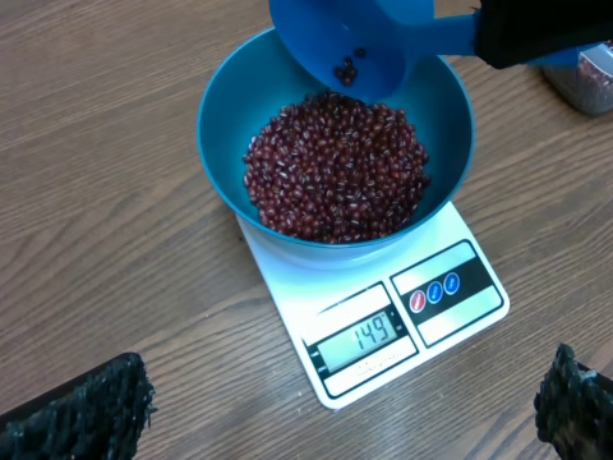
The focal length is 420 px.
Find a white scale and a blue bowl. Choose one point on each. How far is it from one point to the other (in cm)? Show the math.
White scale: pixel (374, 314), depth ≈ 28.9 cm
Blue bowl: pixel (262, 82), depth ≈ 29.2 cm
Difference in the image plane ≈ 18.1 cm
Depth difference = 29.2 - 28.9 = 0.3 cm
Distance = sqrt(difference in the image plane^2 + depth difference^2) = sqrt(18.1^2 + 0.3^2) = 18.1 cm
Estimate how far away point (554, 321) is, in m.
0.311
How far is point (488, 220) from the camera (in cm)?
34.1
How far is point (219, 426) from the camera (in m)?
0.274
